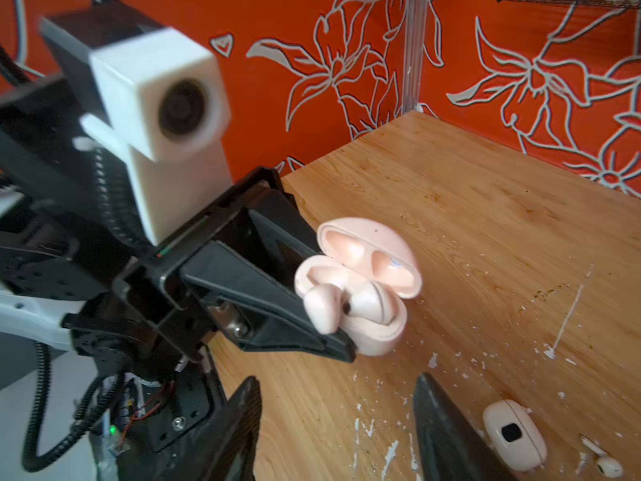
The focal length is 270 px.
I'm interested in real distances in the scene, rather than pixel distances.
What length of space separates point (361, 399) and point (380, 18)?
2.476 feet

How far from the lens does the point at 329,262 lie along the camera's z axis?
119mm

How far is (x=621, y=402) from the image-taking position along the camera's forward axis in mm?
278

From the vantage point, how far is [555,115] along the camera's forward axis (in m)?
0.52

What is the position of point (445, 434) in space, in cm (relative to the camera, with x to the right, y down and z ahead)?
(3.1, 4.5, 6.7)

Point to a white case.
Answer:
(515,434)

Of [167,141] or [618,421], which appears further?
[618,421]

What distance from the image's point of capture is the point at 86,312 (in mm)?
287

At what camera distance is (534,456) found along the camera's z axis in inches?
9.80

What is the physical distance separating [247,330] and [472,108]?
76.2 cm

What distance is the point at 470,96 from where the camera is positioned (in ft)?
2.16

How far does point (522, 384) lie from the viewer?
30.6 centimetres

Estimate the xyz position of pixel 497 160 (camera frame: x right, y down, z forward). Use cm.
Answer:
(40.0, -16.9, 58.5)

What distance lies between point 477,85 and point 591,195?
339mm

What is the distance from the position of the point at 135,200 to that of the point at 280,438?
29.4cm

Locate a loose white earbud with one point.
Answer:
(607,465)

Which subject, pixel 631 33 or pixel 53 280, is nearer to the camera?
pixel 53 280

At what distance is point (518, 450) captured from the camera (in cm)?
25.3

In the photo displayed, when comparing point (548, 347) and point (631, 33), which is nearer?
point (548, 347)
